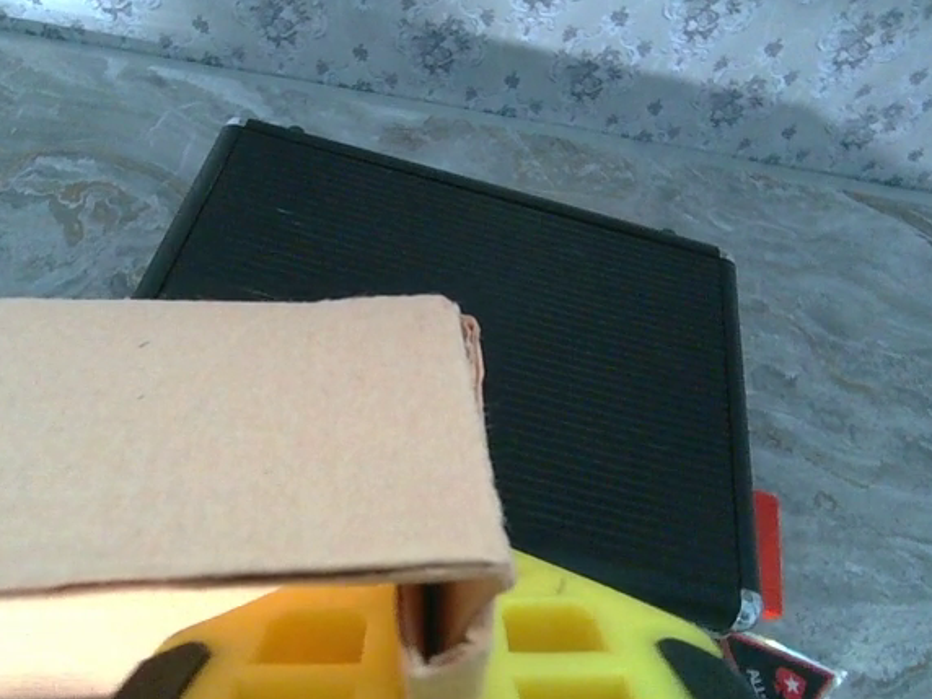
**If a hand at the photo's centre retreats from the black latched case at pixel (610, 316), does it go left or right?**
left

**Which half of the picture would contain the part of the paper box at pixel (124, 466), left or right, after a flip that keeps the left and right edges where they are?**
left

